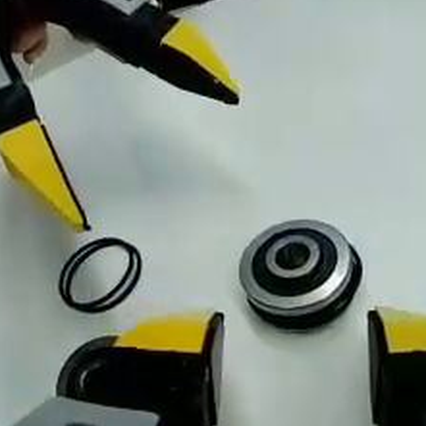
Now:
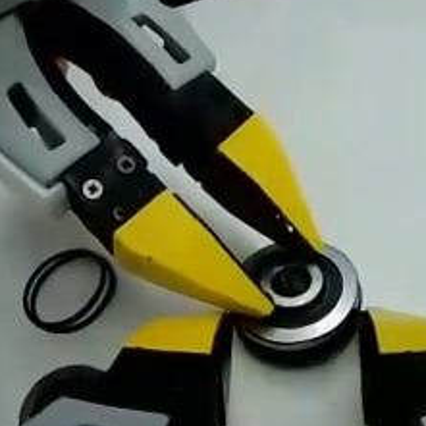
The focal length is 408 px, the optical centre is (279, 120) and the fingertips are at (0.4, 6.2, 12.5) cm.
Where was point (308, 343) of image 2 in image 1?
[308, 308]
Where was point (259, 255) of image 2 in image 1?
[265, 235]
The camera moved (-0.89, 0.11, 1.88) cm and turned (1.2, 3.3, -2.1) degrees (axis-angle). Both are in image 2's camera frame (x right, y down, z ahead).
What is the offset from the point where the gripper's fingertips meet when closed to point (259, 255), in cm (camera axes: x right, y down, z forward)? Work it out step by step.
Match in image 1: (265, 235)
Lens distortion: small
Without the rotation = (265, 235) rotated by (-1.2, -3.3, 2.1) degrees = (237, 244)
Disparity in x = 237 − 259 = -22 px
Pixels from centre = 237 − 279 = -42 px
Depth = (focal length × move right − pixels from centre × move ahead) / disparity = (408 × (-0.89) − (-42) × 1.88) / (-22) = (-363.12 − (-78.96)) / (-22) = -284.16 / (-22) = 12.9 cm
Right of the camera = (x − centre x) × depth / focal length = (259 − 279) × 12.9 / 408 = -0.6 cm
Down from the camera = (y − centre y) × depth / focal length = (255 − 120) × 12.9 / 408 = 4.3 cm
Offset = (right, down, depth) − fingertips = (-0.6, 4.3, 12.9) − (0.4, 6.2, 12.5) = (-1.0, -1.9, 0.4) cm
Between the fingers? maybe
